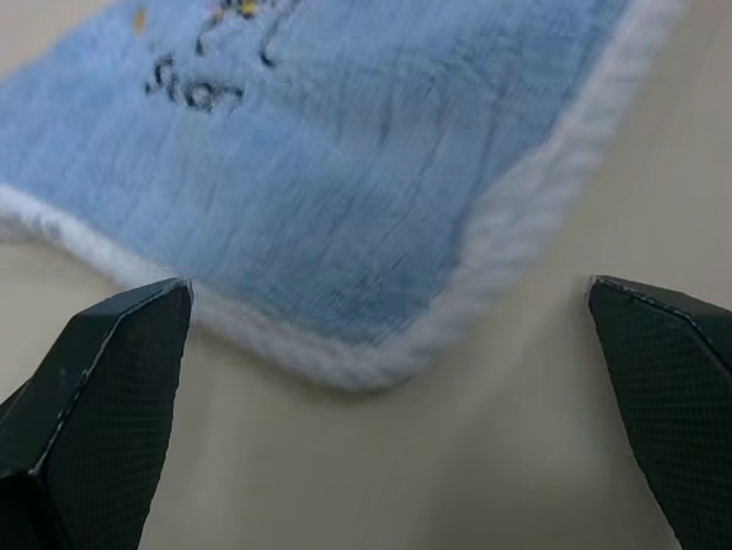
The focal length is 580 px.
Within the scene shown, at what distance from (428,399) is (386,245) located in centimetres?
3.0

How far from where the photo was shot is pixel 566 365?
100mm

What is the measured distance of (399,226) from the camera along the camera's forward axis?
11.3 cm

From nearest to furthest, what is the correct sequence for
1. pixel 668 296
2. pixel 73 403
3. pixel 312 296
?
pixel 73 403 < pixel 668 296 < pixel 312 296

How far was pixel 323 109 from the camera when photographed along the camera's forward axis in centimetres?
12.9

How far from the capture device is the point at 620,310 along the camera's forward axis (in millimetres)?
90

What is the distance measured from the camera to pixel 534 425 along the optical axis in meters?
0.10

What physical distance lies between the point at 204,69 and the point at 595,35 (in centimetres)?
9.7

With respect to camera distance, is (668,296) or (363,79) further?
(363,79)

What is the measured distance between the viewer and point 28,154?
0.503 ft

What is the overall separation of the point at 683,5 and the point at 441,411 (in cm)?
9.0

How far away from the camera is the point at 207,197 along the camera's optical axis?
5.18 inches

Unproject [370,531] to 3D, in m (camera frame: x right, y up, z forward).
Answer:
(0.001, -0.043, 0.098)

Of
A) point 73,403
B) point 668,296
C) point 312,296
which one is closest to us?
point 73,403

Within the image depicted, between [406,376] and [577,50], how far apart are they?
0.230 ft

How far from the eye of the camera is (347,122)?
0.12 metres

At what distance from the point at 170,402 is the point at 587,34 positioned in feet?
0.33

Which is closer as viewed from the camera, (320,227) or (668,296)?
(668,296)

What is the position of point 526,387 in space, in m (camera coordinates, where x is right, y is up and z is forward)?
(0.027, -0.019, 0.100)

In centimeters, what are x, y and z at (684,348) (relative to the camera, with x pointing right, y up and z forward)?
(4.1, -0.9, 7.6)

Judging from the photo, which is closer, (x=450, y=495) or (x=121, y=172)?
(x=450, y=495)

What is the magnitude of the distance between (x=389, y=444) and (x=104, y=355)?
54mm

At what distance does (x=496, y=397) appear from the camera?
0.10 meters
